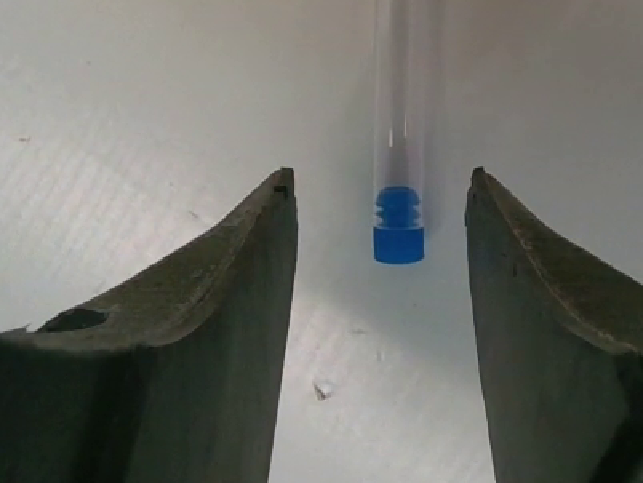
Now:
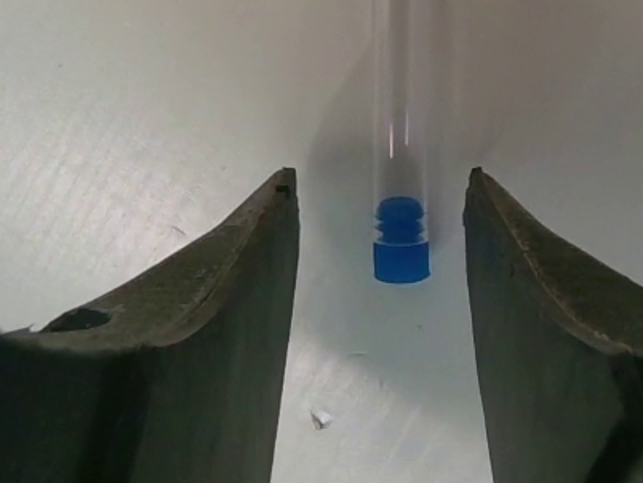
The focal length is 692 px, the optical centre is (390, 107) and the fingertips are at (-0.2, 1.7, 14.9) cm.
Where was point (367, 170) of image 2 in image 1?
[367, 161]
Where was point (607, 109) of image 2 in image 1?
[588, 106]
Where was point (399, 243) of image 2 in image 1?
[397, 228]
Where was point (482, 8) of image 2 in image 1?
[475, 16]
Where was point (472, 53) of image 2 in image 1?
[466, 55]
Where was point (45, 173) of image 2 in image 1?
[73, 162]
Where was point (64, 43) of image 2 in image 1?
[93, 43]
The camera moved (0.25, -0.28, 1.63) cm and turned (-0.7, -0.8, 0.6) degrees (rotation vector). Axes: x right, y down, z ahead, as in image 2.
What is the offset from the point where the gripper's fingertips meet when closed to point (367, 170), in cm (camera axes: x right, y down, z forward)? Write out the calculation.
Same point in image 1: (367, 161)
Lens distortion: small
Corrected for the turn = (367, 161) rotated by (0.7, 0.8, -0.6) degrees = (377, 153)
Parallax in y = 153 - 170 = -17 px
Pixels from centre = 153 - 107 = 46 px
Depth = (focal length * move down - pixels from centre * move ahead) / parallax = (692 * (-0.28) - 46 * 1.63) / (-17) = (-193.76 - 74.98) / (-17) = -268.74 / (-17) = 15.8 cm
Right of the camera = (x - centre x) * depth / focal length = (367 - 390) * 15.8 / 692 = -0.5 cm
Down from the camera = (y - centre y) * depth / focal length = (170 - 107) * 15.8 / 692 = 1.4 cm
From the fingertips = (right, down, depth) - fingertips = (-0.5, 1.4, 15.8) - (-0.2, 1.7, 14.9) = (-0.3, -0.3, 0.9) cm
Would closing now pinch that exact spot? maybe
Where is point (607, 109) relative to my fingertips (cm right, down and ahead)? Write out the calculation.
Same point in image 1: (588, 106)
Lens distortion: small, but there's too little parallax to triangulate reliably
Estimated depth ≈ 15.5 cm
Right of the camera = (x - centre x) * depth / focal length = (607 - 390) * 15.5 / 692 = 4.9 cm
Down from the camera = (y - centre y) * depth / focal length = (109 - 107) * 15.5 / 692 = 0.0 cm
From the fingertips = (right, down, depth) - fingertips = (4.9, 0.0, 15.5) - (-0.2, 1.7, 14.9) = (5.1, -1.7, 0.6) cm
Would closing now pinch that exact spot? no
